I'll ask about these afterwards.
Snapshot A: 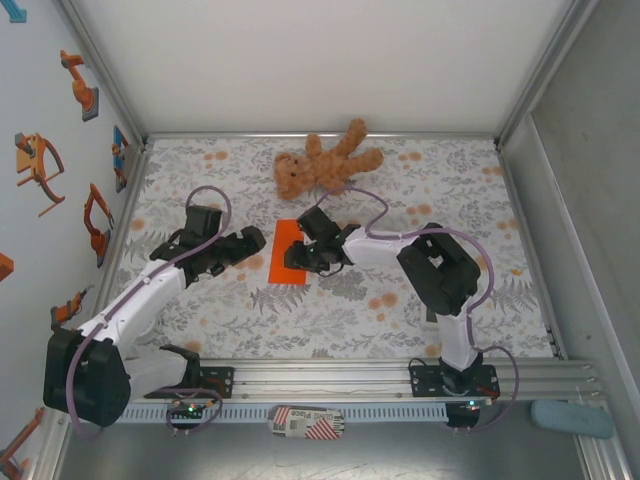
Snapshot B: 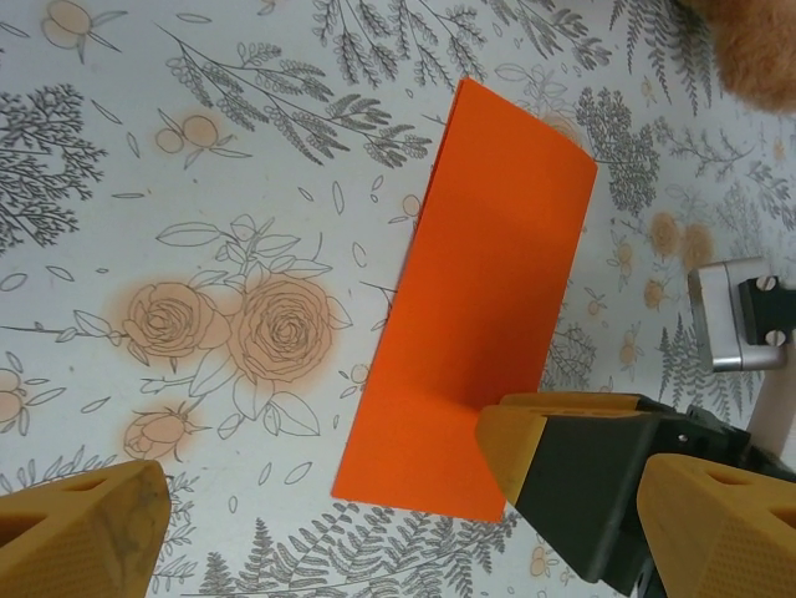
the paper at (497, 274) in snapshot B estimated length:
20 cm
